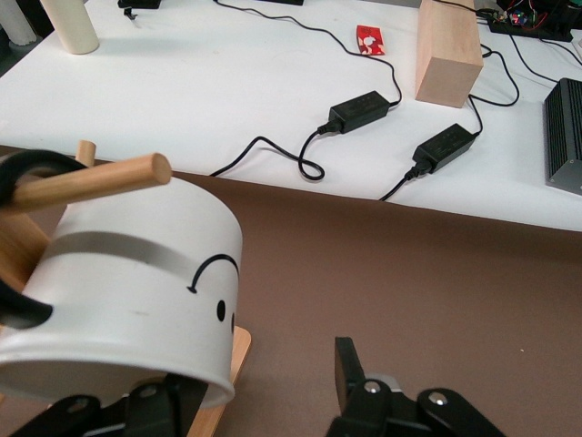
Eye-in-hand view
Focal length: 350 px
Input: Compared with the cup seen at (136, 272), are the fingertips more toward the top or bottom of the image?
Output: Bottom.
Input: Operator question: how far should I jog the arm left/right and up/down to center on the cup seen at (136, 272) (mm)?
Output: 47 millimeters to the left, 47 millimeters up.
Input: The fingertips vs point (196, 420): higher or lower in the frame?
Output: Higher.
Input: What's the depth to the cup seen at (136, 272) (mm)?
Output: 127 millimeters.
